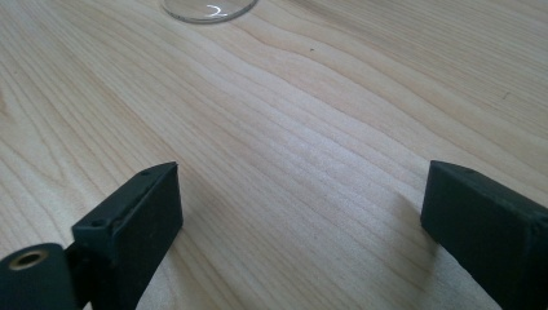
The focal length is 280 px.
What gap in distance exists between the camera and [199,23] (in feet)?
0.492

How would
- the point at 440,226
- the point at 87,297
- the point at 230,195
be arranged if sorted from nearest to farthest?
the point at 87,297 < the point at 440,226 < the point at 230,195

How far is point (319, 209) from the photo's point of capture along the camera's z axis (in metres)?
0.101

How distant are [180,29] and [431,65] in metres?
0.128

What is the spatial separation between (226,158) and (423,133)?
0.081m

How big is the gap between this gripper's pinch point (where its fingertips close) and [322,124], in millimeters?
23

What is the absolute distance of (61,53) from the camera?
0.459 ft

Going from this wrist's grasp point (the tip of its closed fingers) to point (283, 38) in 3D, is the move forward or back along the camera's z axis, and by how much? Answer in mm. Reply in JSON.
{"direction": "forward", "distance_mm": 31}

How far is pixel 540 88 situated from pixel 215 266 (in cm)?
15.8

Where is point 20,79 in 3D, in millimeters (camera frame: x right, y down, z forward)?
(-120, -36, 132)

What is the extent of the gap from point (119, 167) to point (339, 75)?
0.336 feet

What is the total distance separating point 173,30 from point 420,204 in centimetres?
14.3

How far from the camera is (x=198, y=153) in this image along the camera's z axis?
0.368ft

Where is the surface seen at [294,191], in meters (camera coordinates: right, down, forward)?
(0.008, 0.014, 0.104)

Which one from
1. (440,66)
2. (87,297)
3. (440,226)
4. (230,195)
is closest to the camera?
(87,297)

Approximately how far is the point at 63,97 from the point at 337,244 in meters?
0.134

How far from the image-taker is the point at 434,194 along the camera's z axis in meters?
0.080

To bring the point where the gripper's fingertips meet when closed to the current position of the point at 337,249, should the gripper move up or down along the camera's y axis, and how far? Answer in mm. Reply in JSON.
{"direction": "down", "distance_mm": 25}

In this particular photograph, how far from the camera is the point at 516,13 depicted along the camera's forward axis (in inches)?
5.95

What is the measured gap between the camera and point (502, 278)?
0.198 feet

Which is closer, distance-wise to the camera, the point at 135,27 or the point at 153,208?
the point at 153,208

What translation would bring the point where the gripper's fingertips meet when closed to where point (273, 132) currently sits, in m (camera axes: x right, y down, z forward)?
(-0.009, -0.016, 0.004)

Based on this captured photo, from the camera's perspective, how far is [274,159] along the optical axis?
0.362ft

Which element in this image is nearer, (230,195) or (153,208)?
(153,208)

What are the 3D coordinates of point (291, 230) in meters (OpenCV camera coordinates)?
(0.006, 0.026, 0.097)

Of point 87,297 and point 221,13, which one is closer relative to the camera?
point 87,297

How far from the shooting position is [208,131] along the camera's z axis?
11.7 centimetres
